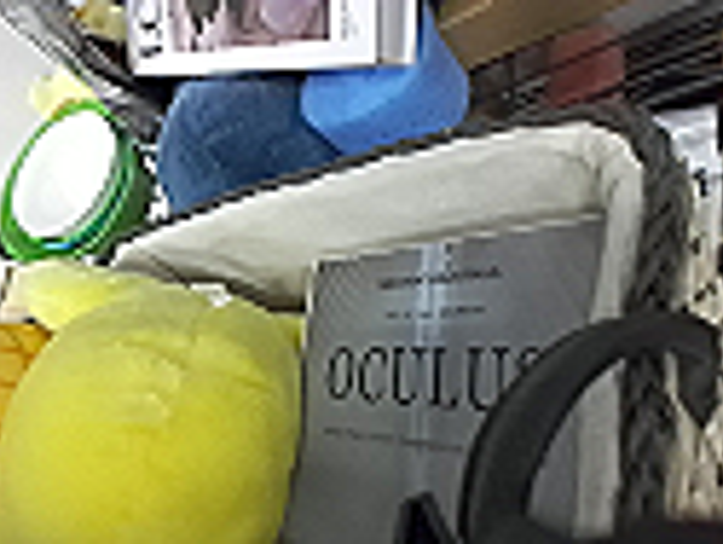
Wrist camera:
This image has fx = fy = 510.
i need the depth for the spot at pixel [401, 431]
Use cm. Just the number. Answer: 19.6
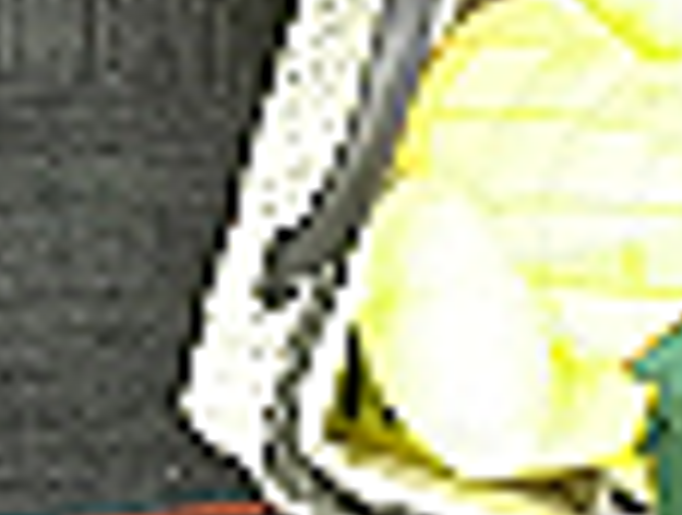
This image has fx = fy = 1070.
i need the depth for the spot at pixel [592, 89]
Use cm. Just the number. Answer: 27.2
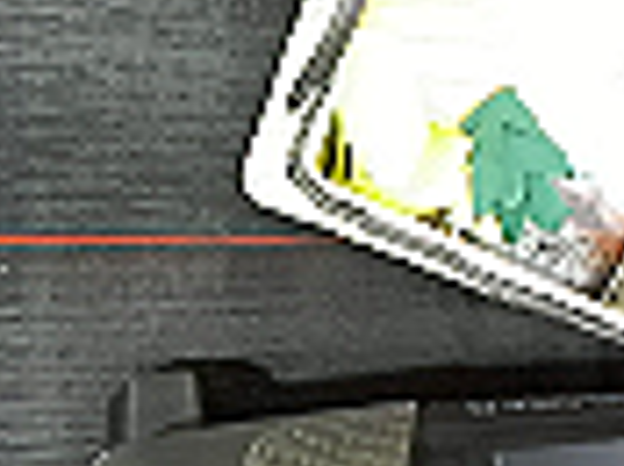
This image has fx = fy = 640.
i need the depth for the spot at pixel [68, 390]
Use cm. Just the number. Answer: 54.0
